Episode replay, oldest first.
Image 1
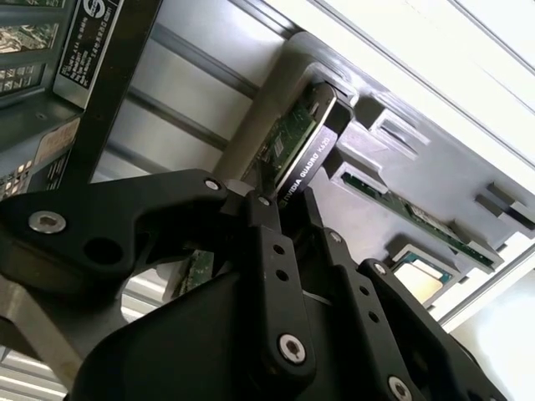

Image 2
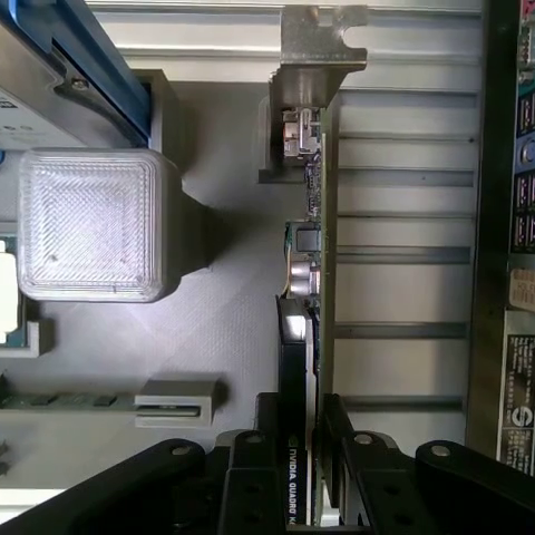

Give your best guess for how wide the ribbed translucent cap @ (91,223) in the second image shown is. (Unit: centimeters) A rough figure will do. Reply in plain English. A gripper closing on the ribbed translucent cap @ (91,223) in the second image shown needs an opening of about 3 cm.
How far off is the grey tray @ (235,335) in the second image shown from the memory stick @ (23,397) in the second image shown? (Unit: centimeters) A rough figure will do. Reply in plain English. The segment joining the memory stick @ (23,397) in the second image shown and the grey tray @ (235,335) in the second image shown has a length of 11 cm.
